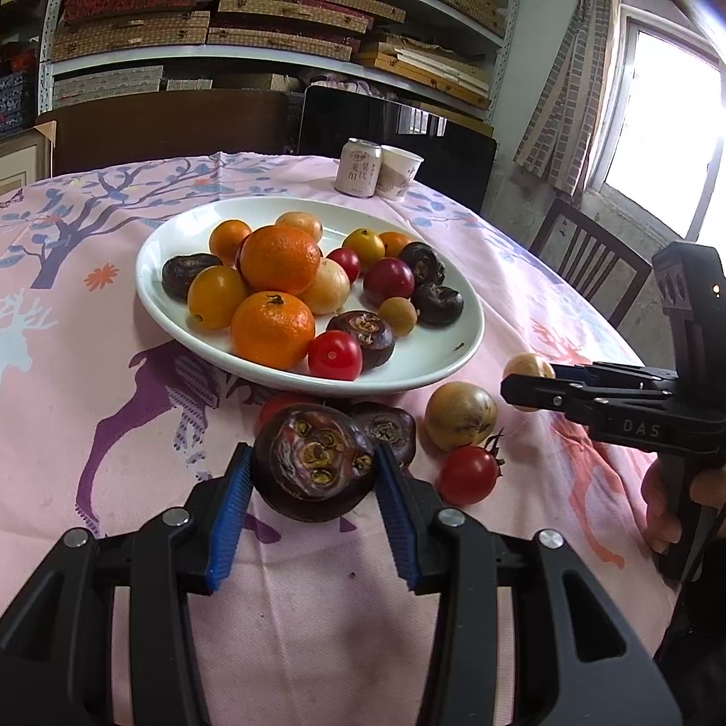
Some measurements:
Between the cherry tomato near column 334, row 354 and the plate near column 427, row 356, the lens is nearest to the cherry tomato.
For the dark fruit near column 312, row 457, the width is four centimetres.
In terms of distance to the camera, between the dark fruit near column 312, row 457 and the paper cup near column 399, row 167 the larger belongs to the paper cup.
